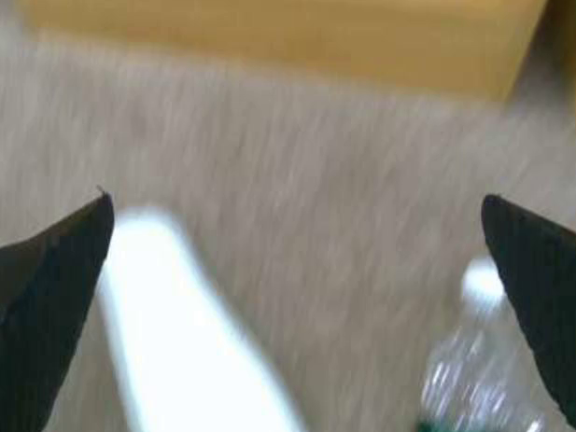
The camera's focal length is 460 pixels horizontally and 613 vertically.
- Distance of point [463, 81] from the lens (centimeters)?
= 52
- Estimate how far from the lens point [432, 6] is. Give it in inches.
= 19
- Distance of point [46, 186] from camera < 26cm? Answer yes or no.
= no
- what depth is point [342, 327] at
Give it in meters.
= 0.40
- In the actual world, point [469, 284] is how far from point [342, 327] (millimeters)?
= 124
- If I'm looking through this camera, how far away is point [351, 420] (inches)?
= 14
